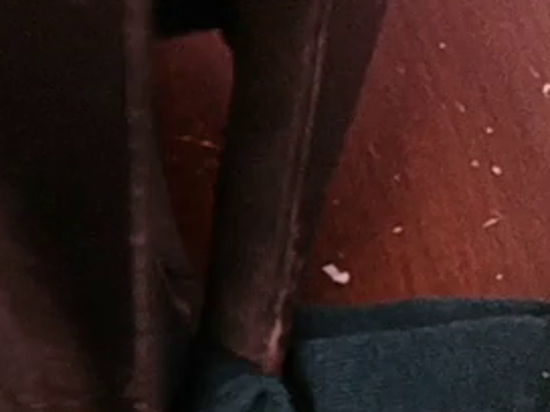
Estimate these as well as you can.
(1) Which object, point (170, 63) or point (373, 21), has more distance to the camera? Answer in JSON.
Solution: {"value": "point (170, 63)"}
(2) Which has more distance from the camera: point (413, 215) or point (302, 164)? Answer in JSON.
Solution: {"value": "point (413, 215)"}
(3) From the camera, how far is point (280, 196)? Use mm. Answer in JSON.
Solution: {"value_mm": 82}
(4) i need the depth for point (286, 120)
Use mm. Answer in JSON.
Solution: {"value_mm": 79}
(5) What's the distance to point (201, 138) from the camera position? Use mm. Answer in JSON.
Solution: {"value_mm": 131}
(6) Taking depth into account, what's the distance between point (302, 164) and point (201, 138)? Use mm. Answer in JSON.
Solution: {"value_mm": 54}
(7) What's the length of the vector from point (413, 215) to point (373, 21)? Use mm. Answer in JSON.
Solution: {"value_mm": 56}
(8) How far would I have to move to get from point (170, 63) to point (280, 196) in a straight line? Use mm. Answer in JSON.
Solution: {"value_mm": 66}
